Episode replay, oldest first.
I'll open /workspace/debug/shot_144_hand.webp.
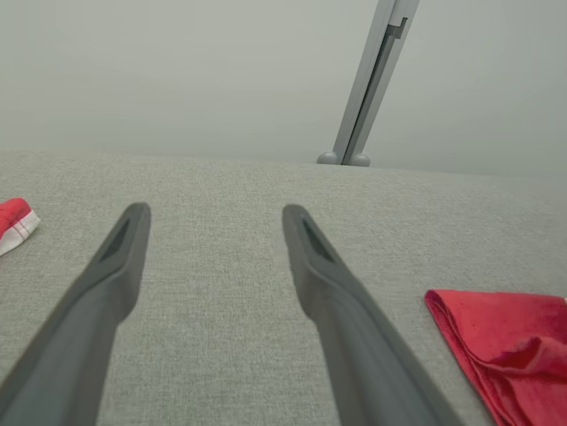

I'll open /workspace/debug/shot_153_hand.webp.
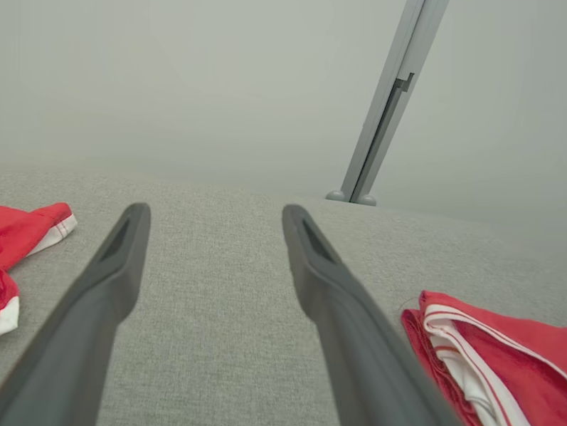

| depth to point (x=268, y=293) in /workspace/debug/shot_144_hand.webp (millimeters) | 235 |
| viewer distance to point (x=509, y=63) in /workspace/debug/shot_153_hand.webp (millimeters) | 670 |
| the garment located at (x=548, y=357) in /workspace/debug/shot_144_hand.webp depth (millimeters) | 203 |
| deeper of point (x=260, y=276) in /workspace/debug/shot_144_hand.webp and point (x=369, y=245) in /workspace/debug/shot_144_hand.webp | point (x=369, y=245) in /workspace/debug/shot_144_hand.webp |
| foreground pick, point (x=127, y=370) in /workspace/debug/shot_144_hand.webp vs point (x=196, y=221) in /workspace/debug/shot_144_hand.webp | point (x=127, y=370) in /workspace/debug/shot_144_hand.webp |
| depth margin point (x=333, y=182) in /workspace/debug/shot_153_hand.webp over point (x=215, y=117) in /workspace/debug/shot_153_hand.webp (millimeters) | 110 |
